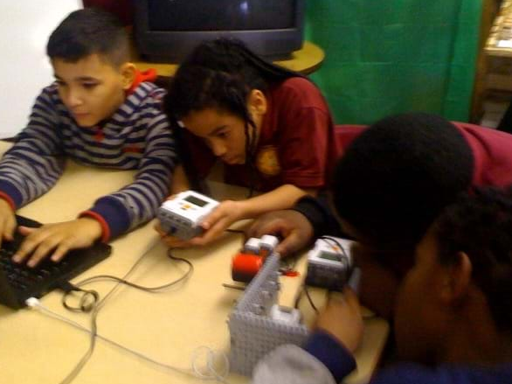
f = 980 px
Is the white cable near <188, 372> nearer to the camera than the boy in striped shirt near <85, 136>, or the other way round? The white cable is in front.
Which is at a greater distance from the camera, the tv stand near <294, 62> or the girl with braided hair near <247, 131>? The tv stand is further.
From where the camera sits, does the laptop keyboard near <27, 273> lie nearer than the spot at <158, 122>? Yes
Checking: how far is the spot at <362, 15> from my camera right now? The camera is 325.4 cm from the spot at <362, 15>.
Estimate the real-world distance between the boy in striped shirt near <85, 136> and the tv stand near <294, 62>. roughly 108.9 cm
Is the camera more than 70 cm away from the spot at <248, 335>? Yes
